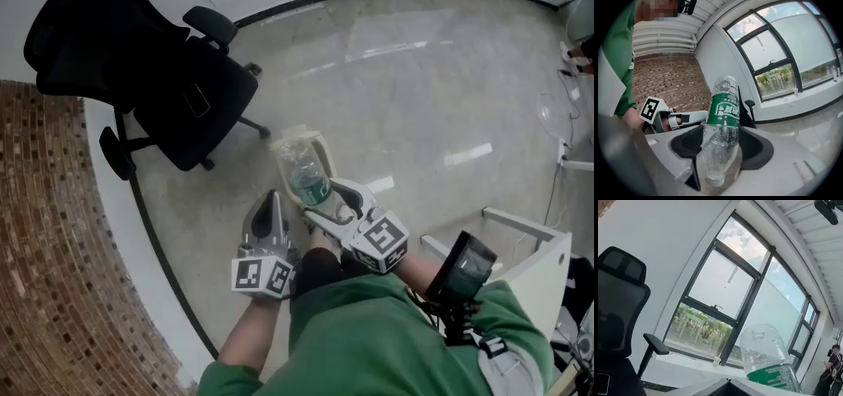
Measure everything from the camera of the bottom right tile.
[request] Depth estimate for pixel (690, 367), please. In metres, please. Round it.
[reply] 1.05m
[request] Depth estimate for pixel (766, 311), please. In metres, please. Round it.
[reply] 1.88m
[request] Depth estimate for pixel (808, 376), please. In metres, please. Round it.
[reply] 2.01m
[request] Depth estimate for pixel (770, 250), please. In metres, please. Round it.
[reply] 1.90m
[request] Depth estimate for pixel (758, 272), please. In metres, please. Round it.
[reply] 1.76m
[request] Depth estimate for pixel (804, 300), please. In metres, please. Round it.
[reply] 2.47m
